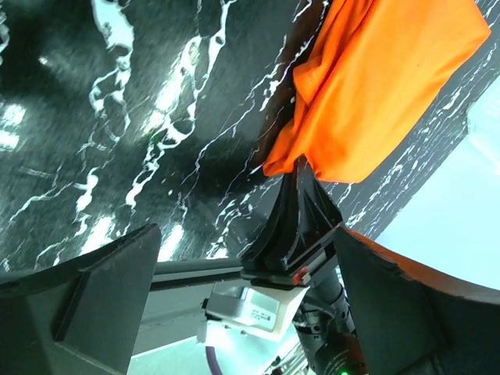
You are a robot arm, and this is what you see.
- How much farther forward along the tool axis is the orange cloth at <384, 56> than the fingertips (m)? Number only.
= 0.169
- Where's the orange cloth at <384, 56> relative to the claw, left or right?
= right
